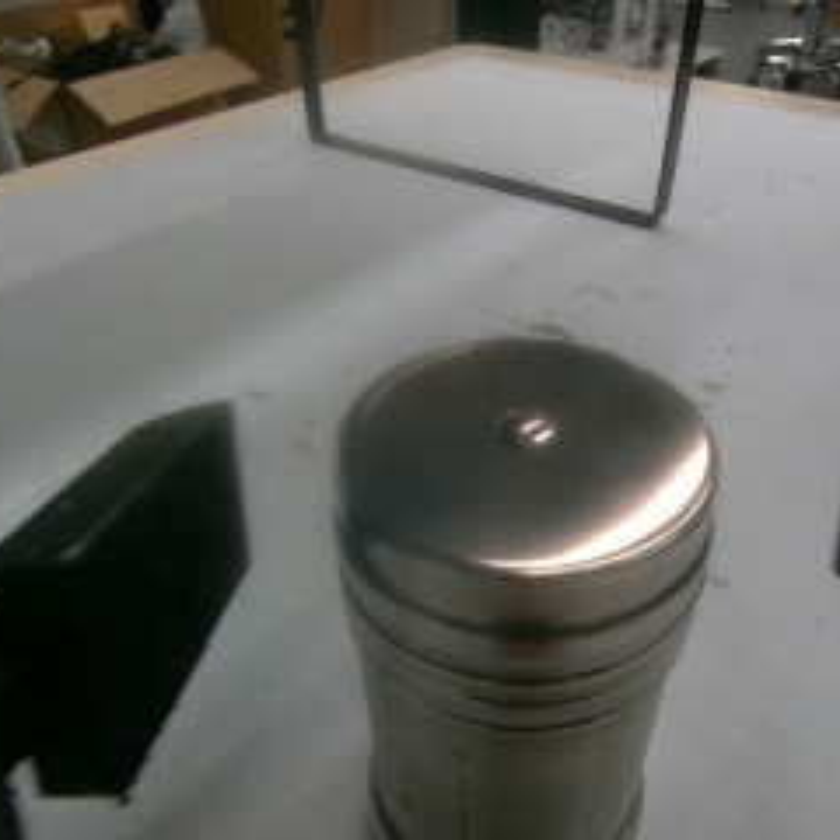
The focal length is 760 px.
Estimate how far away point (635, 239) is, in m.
0.307
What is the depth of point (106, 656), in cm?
6.7
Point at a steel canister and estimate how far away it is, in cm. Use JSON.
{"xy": [526, 579], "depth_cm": 6.6}
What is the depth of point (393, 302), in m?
0.265
